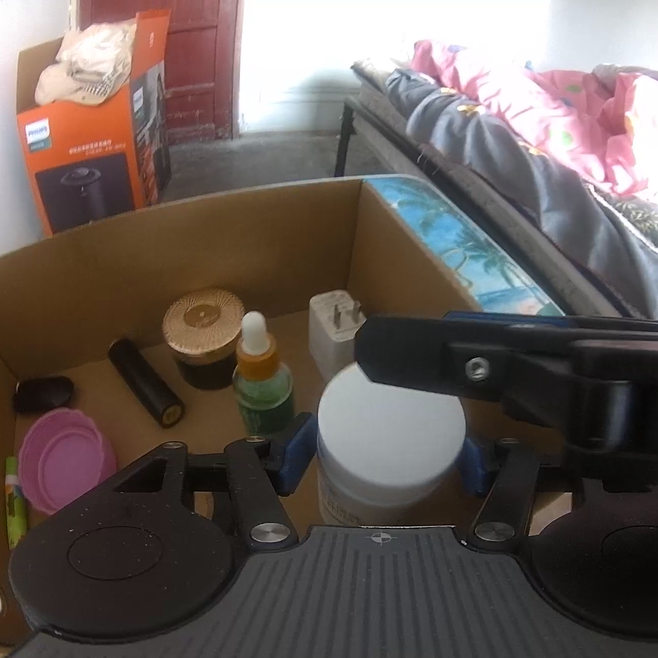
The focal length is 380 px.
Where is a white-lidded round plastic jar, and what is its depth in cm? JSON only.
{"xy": [388, 444], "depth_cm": 10.5}
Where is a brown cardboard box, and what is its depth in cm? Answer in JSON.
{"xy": [104, 298], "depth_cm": 19.9}
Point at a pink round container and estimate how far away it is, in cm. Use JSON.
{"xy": [84, 458], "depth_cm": 16.7}
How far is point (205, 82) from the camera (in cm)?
134.4
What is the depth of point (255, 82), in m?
1.453
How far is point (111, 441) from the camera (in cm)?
19.1
